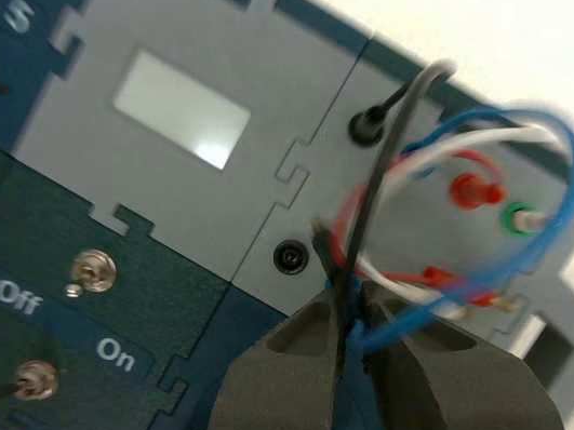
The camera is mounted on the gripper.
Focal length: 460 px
1. So how far away from us is the spot at x=156, y=14 in this picture? Give it in cm.
Close to 17.8 centimetres.
2. Which is farther away in this picture, the spot at x=408, y=31 or the spot at x=91, y=4?
The farther one is the spot at x=408, y=31.
3. The spot at x=428, y=397 or the spot at x=151, y=94, which one's closer?
The spot at x=428, y=397, I think.
4. What's the camera's distance to the spot at x=187, y=145? Give it in cm.
I'd say 18.2 centimetres.
